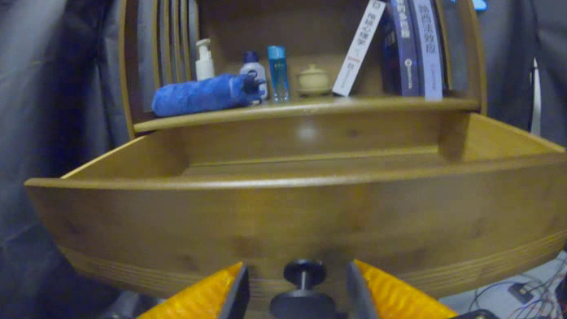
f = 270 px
### What is the distance between the camera and the drawer near (310,220), in m?
0.139 m

### Is the white pump bottle near (204,59) more than 0.29 m from where the picture was taken? Answer yes or no.
Yes

### Okay, the leaning white book near (360,47) versus the small tan jar near (313,80): which one's closer to the camera?
The leaning white book

### Point (387,260) — depth, in m?
0.146 m

